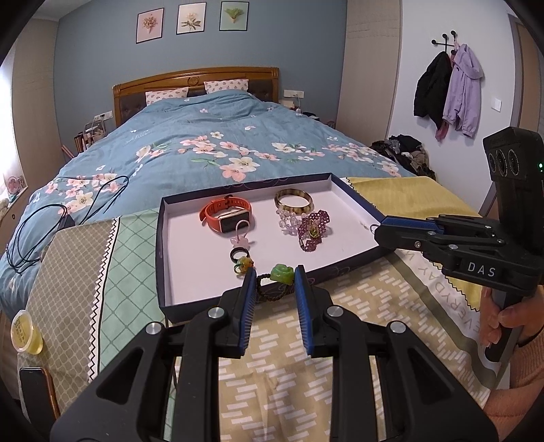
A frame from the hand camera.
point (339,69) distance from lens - 2.06 meters
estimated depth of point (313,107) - 2.32 meters
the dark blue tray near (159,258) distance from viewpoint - 0.19 meters
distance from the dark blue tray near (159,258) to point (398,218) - 0.24 meters
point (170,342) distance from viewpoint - 0.06 meters
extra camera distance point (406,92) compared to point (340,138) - 0.34 meters
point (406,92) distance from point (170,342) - 2.18 meters
